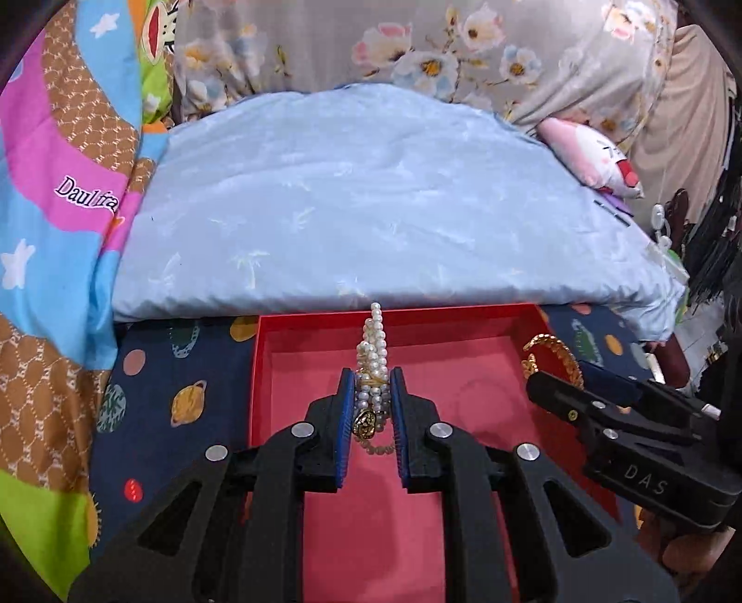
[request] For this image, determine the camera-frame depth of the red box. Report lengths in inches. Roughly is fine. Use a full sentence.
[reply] From the lens, the red box is about 6 inches away.
